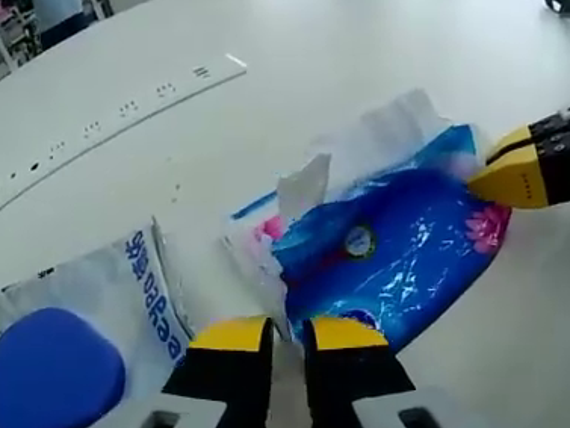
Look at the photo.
Pixel [79, 271] vs the white table at [368, 37]: is the first one farther from the camera? Reply YES or NO.
NO
distance from camera to pixel [372, 316], in cm?
13.0
How far would I have to move to get from pixel [412, 316] to the white table at [368, 37] in a straight line, in cm?
31.3
How far from the camera would you say pixel [142, 176] is, in cm?
21.4
